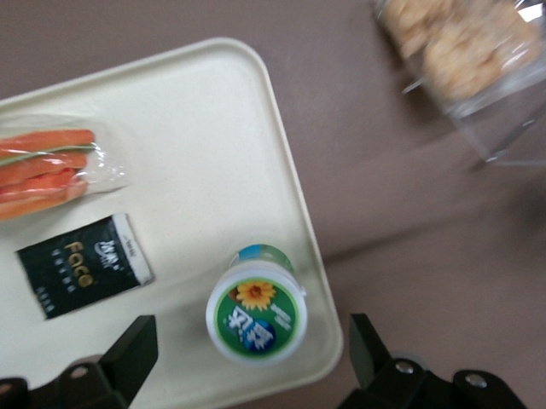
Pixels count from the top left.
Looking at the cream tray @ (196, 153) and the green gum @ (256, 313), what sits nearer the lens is the green gum.
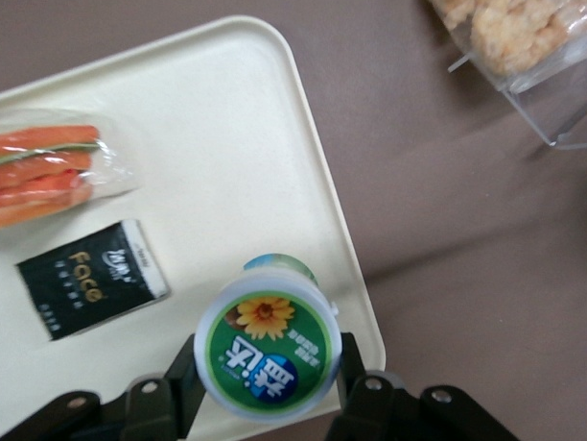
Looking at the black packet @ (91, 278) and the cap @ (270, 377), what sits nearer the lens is the cap.
